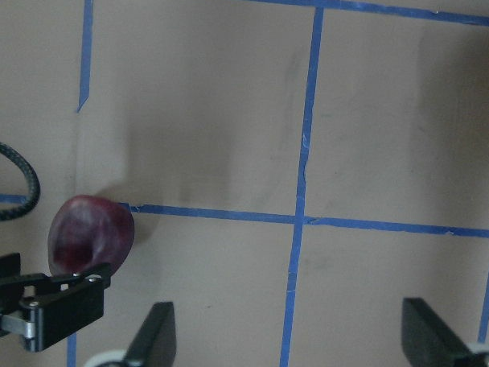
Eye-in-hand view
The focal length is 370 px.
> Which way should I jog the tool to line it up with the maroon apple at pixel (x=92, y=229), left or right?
Left
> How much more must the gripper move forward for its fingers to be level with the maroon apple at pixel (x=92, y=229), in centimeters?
20.1 cm
